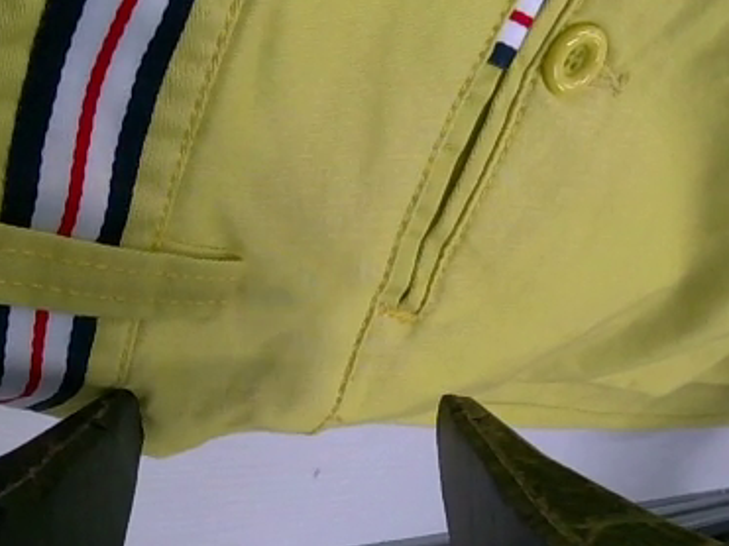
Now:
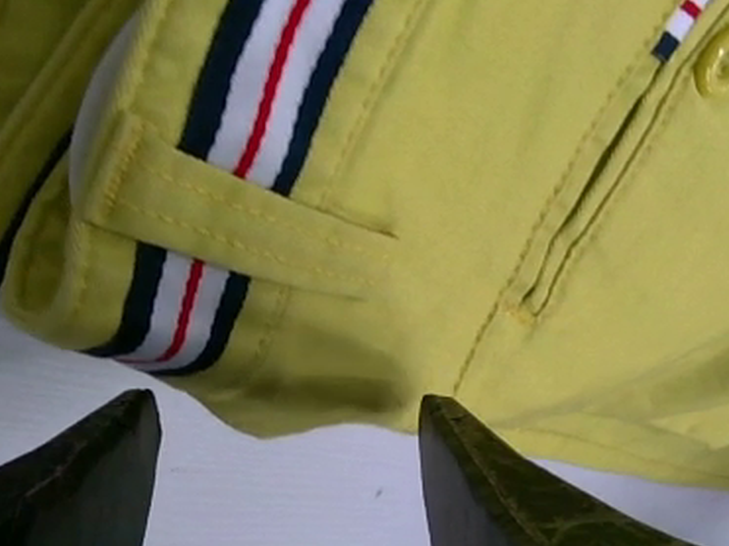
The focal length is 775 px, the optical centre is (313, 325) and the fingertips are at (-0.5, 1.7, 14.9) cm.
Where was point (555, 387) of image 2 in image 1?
[452, 375]
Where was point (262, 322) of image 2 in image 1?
[118, 351]
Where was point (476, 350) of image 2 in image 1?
[358, 352]
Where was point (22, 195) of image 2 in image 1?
out of view
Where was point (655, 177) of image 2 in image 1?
[518, 174]
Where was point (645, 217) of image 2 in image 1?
[515, 211]
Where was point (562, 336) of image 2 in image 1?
[449, 329]
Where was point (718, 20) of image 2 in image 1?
[556, 24]
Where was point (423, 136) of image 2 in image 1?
[252, 169]
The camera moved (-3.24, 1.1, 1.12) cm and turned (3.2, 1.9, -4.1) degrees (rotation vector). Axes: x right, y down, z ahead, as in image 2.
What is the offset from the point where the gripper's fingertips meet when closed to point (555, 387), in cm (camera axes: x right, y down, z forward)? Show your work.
In image 1: (452, 375)
Lens distortion: small
Corrected for the turn = (452, 375) rotated by (-3.2, -1.9, 4.1) degrees = (421, 427)
Disparity in x = 421 - 555 = -134 px
Pixels from centre = 421 - 313 = 108 px
Depth = (focal length * move right - pixels from centre * move ahead) / disparity = (775 * (-3.24) - 108 * 1.12) / (-134) = (-2511 - 120.96) / (-134) = -2631.96 / (-134) = 19.6 cm
Right of the camera = (x - centre x) * depth / focal length = (555 - 313) * 19.6 / 775 = 6.1 cm
Down from the camera = (y - centre y) * depth / focal length = (387 - 325) * 19.6 / 775 = 1.6 cm
Offset = (right, down, depth) - fingertips = (6.1, 1.6, 19.6) - (-0.5, 1.7, 14.9) = (6.6, -0.1, 4.7) cm
Between the fingers? no
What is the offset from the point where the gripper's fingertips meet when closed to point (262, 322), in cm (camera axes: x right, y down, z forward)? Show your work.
In image 1: (118, 351)
Lens distortion: small
Corrected for the turn = (118, 351) rotated by (-3.2, -1.9, 4.1) degrees = (87, 380)
Disparity in x = 87 - 262 = -175 px
Pixels from centre = 87 - 313 = -226 px
Depth = (focal length * move right - pixels from centre * move ahead) / disparity = (775 * (-3.24) - (-226) * 1.12) / (-175) = (-2511 - (-253.12)) / (-175) = -2257.88 / (-175) = 12.9 cm
Right of the camera = (x - centre x) * depth / focal length = (262 - 313) * 12.9 / 775 = -0.8 cm
Down from the camera = (y - centre y) * depth / focal length = (322 - 325) * 12.9 / 775 = 0.0 cm
Offset = (right, down, depth) - fingertips = (-0.8, 0.0, 12.9) - (-0.5, 1.7, 14.9) = (-0.3, -1.7, -2.0) cm
Between the fingers? no
